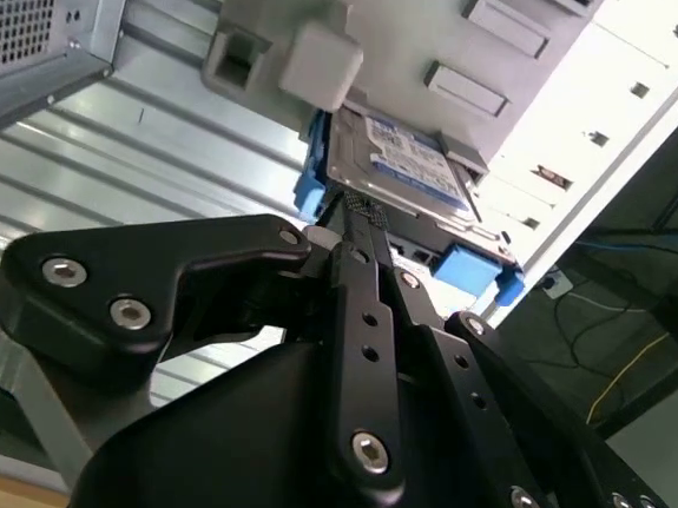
| deeper object, the spot at (442, 502) vs the spot at (584, 329) | the spot at (584, 329) |
| range to the spot at (135, 170) | 36.6 cm |
| true distance the spot at (295, 343) to the spot at (8, 357) | 4.8 cm |
| est. distance the spot at (135, 170) to the spot at (584, 329) | 152.2 cm |
| range to the spot at (109, 265) | 7.8 cm |
| farther from camera (the spot at (295, 343) vs the spot at (127, 331)) | the spot at (295, 343) |
| depth of the spot at (8, 357) | 7.2 cm |
